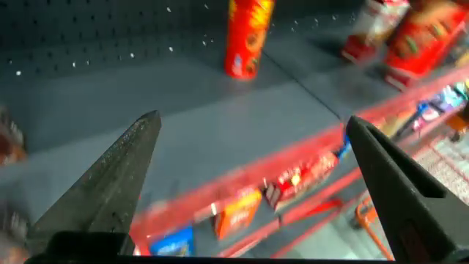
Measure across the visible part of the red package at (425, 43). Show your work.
Real size ≈ 9.8 cm
Endpoints: (401, 26), (443, 55)
Apparent size = √((443 − 401)² + (55 − 26)²) = 51 px
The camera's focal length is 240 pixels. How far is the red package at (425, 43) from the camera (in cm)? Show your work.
Depth = focal length × real size ÷ apparent size = 240 × 9.8 ÷ 51 = 46.1 cm
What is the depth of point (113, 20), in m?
0.38
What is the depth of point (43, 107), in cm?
33.8
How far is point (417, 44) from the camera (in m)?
0.48
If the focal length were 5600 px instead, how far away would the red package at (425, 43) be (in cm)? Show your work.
Depth = focal length × real size ÷ apparent size = 5600 × 9.8 ÷ 51 = 1076.1 cm
